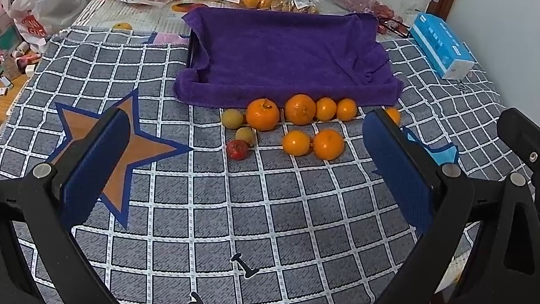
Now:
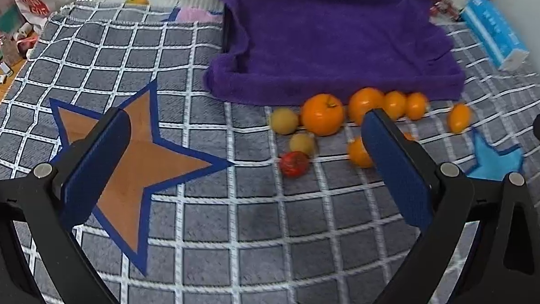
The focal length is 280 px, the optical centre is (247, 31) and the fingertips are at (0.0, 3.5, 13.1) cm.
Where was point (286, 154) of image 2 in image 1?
[231, 142]
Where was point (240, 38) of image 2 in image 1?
[202, 57]
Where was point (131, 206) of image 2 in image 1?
[117, 178]
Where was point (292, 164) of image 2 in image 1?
[234, 149]
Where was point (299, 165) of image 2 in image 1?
[240, 149]
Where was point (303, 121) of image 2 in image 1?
[247, 119]
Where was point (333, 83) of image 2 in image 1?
[275, 91]
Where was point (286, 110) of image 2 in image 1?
[234, 111]
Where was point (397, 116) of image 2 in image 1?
[329, 117]
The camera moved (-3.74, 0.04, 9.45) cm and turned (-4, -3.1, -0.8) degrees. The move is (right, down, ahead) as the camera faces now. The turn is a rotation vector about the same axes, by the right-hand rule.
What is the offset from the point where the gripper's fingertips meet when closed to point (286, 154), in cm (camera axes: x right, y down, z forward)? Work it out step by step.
In image 1: (231, 142)
Lens distortion: too large to triangulate
Depth ~ 22.8 cm
Right of the camera ~ 3.5 cm
Down from the camera ~ 10.8 cm
From the fingertips = (right, down, depth) - fingertips = (3.5, 10.8, 22.8) - (0.0, 3.5, 13.1) = (3.5, 7.3, 9.7) cm
Is that point where the fingertips would close? no
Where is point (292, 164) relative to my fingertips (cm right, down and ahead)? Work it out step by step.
In image 1: (234, 149)
Lens distortion: too large to triangulate
Depth ~ 21.8 cm
Right of the camera ~ 3.9 cm
Down from the camera ~ 11.4 cm
From the fingertips = (right, down, depth) - fingertips = (3.9, 11.4, 21.8) - (0.0, 3.5, 13.1) = (3.9, 7.9, 8.7) cm
Is that point where the fingertips would close? no
